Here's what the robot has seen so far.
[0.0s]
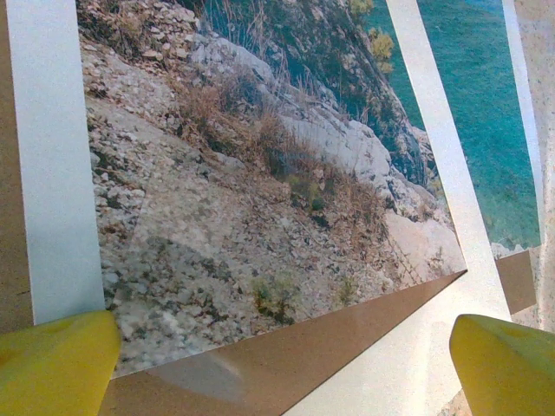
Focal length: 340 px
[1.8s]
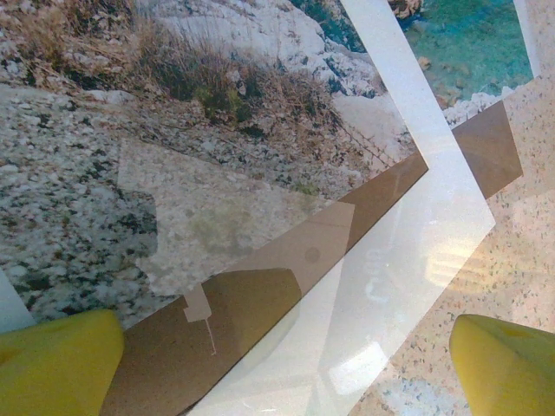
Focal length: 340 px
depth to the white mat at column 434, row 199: 15 cm
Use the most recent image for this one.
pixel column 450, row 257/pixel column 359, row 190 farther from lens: pixel column 450, row 257
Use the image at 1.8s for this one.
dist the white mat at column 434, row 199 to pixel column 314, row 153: 7 cm
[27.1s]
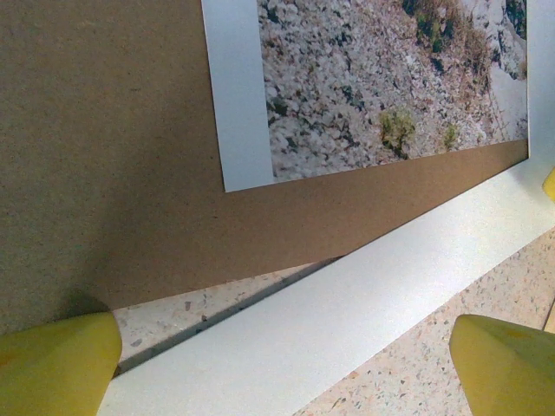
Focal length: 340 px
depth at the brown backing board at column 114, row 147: 8 cm
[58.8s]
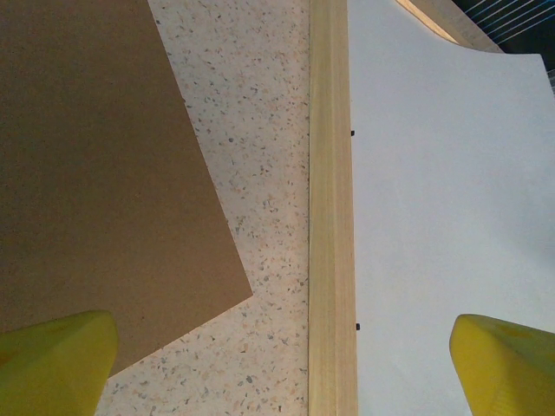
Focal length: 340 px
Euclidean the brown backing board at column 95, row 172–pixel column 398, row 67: 31 cm
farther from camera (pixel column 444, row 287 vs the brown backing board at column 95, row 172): pixel column 444, row 287
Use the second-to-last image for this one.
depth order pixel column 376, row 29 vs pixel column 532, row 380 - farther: pixel column 376, row 29
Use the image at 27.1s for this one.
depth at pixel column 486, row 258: 18 cm
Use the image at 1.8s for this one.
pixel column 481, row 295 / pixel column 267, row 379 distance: 12 cm
